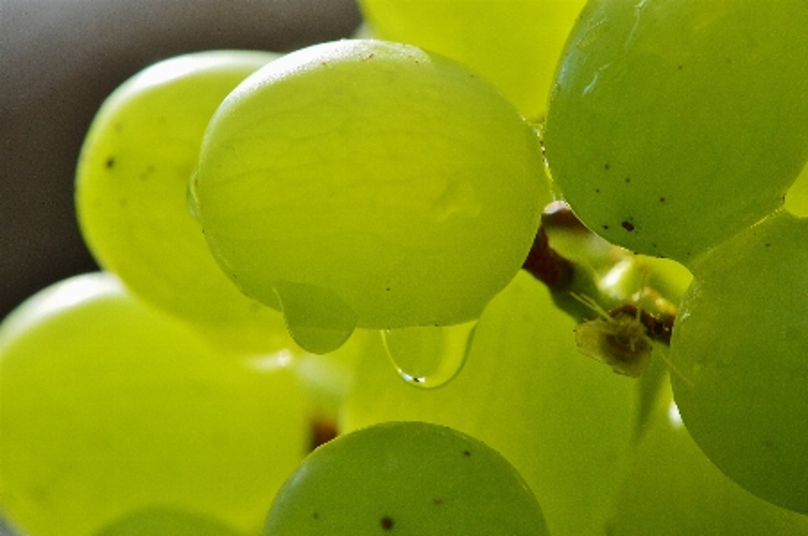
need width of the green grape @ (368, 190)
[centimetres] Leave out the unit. 1.8
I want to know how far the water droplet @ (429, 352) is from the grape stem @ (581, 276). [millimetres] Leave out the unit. 11
